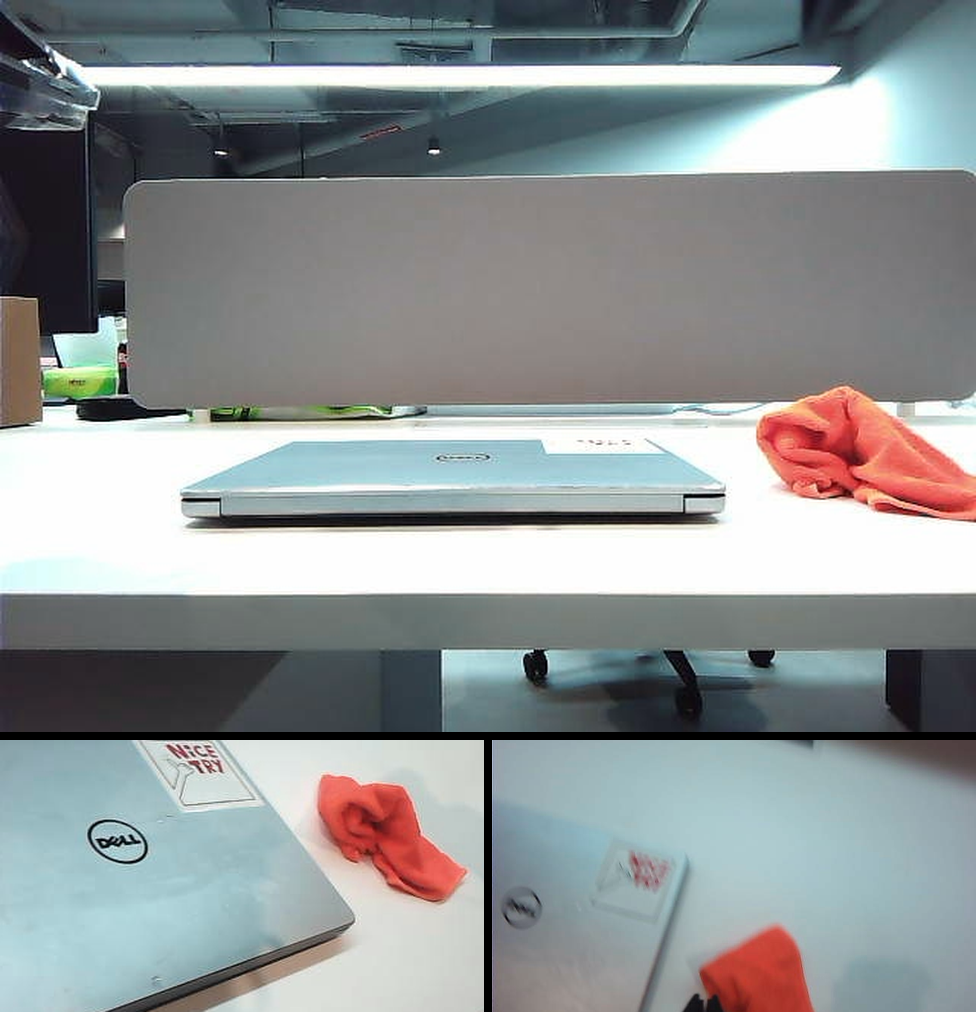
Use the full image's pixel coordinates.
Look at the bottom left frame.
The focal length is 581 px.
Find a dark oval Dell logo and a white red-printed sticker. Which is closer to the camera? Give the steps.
Dark oval Dell logo: at (120, 842), depth ≈ 40.0 cm
White red-printed sticker: at (197, 771), depth ≈ 50.1 cm
Compare the depths: 40.0 < 50.1
Answer: dark oval Dell logo
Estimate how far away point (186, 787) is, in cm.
47.8
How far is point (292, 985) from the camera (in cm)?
41.8
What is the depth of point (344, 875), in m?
0.544
